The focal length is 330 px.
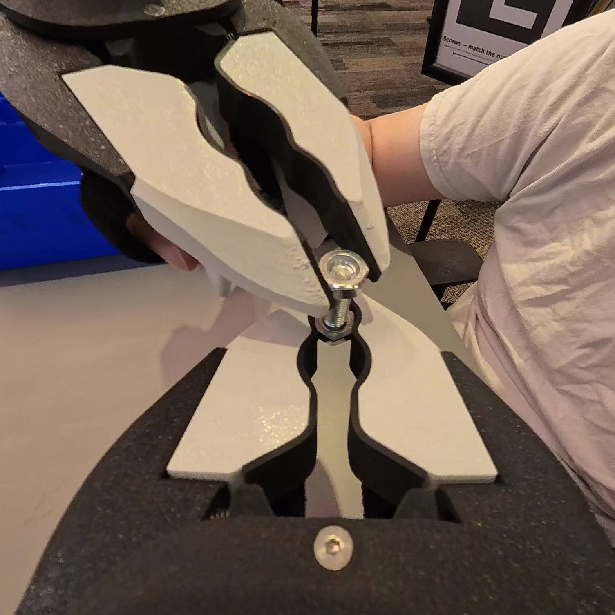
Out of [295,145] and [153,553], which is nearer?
[153,553]

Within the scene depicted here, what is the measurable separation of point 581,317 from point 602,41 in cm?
19.9

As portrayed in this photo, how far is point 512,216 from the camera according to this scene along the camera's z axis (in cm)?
30.3

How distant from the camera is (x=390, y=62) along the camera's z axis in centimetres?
235.0

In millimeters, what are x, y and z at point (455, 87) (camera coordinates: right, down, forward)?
(140, -206, 303)

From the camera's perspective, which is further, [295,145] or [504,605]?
[295,145]

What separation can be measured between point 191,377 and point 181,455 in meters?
0.023

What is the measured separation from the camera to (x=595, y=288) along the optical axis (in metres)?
0.243

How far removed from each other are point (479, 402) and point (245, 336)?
67 millimetres

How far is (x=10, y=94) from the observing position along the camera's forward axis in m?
0.091

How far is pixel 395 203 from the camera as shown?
39.7 centimetres

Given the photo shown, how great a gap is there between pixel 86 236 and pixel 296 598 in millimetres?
402

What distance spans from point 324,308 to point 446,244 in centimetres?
55.0

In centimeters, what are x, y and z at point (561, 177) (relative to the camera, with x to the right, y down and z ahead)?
(20.3, -10.4, 24.8)

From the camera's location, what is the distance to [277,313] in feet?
0.371

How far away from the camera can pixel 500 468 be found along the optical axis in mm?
61

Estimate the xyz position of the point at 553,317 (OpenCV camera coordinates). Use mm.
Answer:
(218, 9, 271)

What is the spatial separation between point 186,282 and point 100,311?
0.281 feet

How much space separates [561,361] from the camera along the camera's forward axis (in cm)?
26.8

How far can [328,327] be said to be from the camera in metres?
0.106
